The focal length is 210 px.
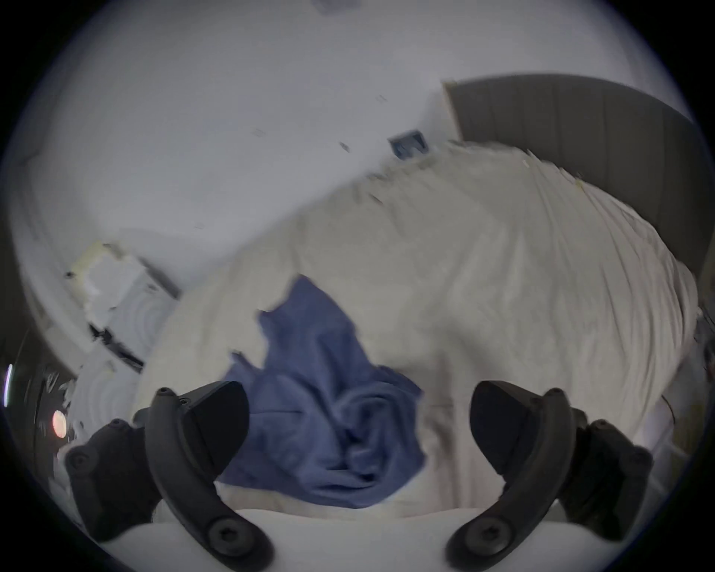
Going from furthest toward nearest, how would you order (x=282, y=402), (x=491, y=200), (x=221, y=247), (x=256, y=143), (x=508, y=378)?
(x=221, y=247)
(x=256, y=143)
(x=491, y=200)
(x=282, y=402)
(x=508, y=378)

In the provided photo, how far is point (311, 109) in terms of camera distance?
2.490ft

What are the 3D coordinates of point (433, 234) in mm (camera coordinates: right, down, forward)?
(164, -112, 428)

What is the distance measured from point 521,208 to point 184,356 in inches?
42.48

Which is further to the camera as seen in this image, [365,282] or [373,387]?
[365,282]

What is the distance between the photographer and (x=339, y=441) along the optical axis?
22.3cm

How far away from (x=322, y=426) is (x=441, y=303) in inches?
9.91

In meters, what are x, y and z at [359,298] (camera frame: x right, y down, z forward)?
(0.004, 0.023, 0.401)

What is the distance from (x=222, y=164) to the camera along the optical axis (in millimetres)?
849

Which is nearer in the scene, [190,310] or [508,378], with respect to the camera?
[508,378]

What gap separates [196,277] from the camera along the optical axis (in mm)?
1268

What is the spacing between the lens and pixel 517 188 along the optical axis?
38.9 centimetres

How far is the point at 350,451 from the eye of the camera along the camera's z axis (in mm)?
210

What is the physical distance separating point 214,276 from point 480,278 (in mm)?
1221

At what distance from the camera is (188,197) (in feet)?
2.986

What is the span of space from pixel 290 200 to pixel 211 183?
0.479 meters

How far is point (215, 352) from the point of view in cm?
49.0

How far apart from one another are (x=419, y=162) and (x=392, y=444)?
3.082ft

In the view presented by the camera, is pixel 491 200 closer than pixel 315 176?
Yes

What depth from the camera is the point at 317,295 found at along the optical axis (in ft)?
1.444

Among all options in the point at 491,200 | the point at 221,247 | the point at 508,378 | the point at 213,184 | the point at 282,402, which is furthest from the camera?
the point at 221,247

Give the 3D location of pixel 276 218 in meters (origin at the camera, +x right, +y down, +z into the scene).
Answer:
(-0.453, -0.379, 1.097)

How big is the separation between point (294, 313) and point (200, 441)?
0.395 metres
